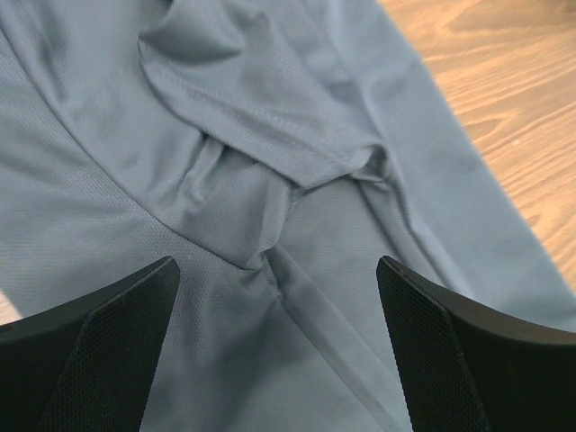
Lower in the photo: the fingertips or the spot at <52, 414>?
the spot at <52, 414>
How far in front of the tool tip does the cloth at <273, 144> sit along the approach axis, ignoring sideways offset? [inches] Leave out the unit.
2.5
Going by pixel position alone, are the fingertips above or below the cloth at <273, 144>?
below
